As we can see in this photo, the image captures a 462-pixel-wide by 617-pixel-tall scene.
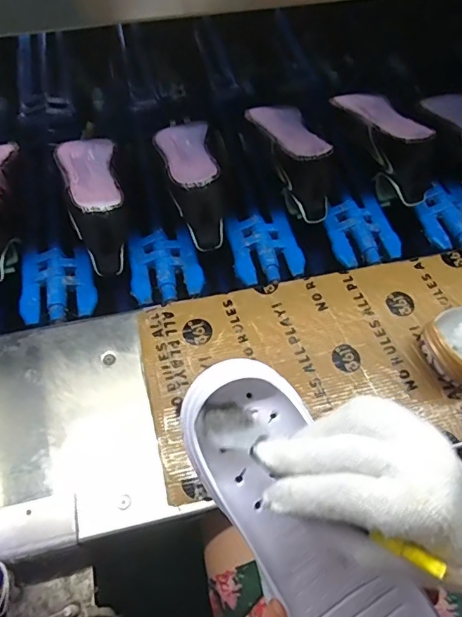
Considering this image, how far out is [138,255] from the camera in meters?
0.665

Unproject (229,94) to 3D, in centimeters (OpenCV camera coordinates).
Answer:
(-0.3, -37.5, 85.3)

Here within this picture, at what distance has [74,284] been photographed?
643 millimetres

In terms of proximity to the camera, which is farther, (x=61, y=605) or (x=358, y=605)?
(x=61, y=605)

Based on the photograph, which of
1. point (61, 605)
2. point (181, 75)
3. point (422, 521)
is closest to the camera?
point (422, 521)

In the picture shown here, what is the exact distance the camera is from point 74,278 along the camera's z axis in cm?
64.6

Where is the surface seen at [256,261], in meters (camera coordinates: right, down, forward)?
(0.035, -0.064, 0.657)

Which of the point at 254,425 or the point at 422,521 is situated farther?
the point at 254,425

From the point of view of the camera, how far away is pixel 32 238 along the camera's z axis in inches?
26.47

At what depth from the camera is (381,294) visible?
584 millimetres

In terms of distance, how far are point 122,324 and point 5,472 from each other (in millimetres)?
191

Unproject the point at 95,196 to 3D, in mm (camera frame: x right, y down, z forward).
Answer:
(-160, -133, 581)

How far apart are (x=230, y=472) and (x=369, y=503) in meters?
0.112

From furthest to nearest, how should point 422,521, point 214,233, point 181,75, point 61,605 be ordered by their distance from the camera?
point 181,75, point 214,233, point 61,605, point 422,521

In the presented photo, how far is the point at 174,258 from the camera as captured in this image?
65.7cm

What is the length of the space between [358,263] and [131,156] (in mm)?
385

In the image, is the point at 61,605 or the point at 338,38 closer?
the point at 61,605

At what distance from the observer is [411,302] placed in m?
0.581

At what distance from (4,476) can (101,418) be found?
10.5 centimetres

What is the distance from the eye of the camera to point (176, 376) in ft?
1.743

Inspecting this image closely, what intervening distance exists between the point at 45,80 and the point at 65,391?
579mm

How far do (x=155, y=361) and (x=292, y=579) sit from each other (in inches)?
10.86

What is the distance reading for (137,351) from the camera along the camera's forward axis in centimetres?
54.8
